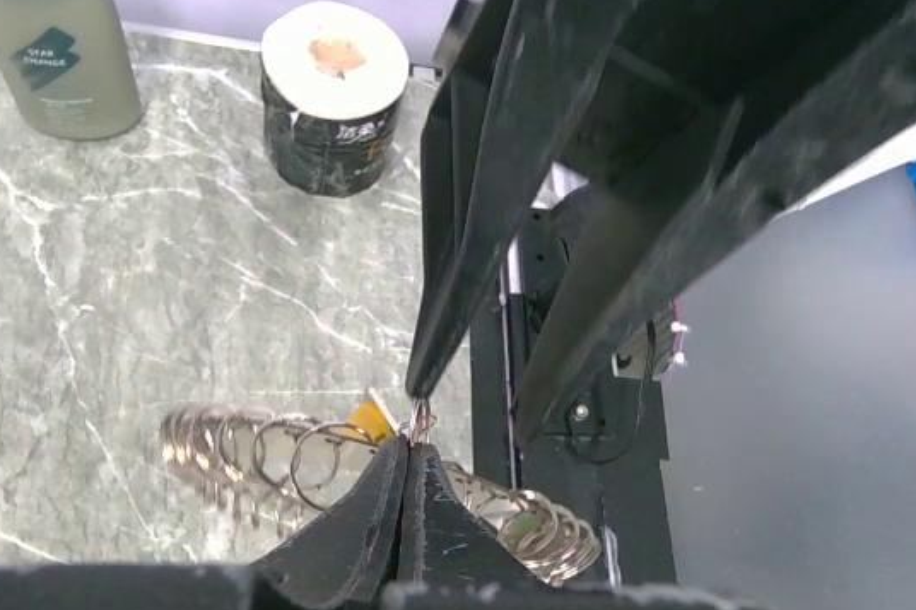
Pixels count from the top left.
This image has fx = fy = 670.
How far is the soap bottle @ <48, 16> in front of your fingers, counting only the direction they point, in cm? Roughly 35.0 cm
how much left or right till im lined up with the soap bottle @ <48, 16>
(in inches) 9.5 in to the left
